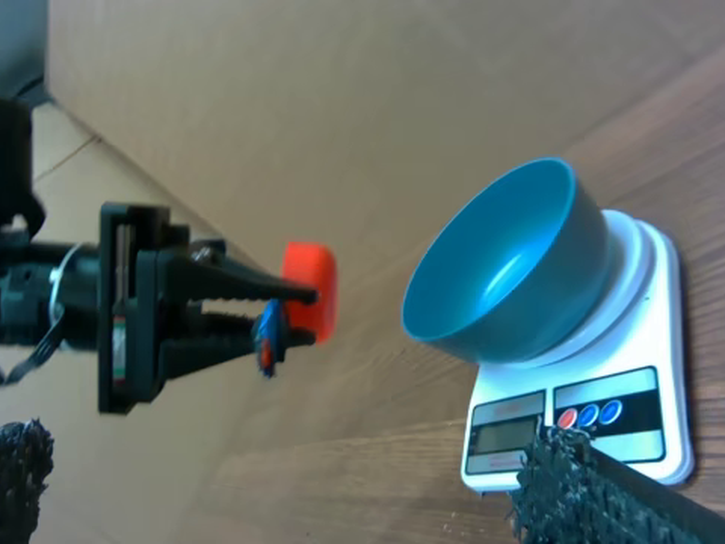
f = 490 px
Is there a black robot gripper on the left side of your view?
Yes, a black gripper is visible on the left.

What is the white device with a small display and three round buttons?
It is a digital kitchen scale.

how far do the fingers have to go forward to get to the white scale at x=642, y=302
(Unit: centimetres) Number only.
20.3

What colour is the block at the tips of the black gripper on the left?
Red-orange

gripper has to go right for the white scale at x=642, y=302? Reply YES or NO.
YES

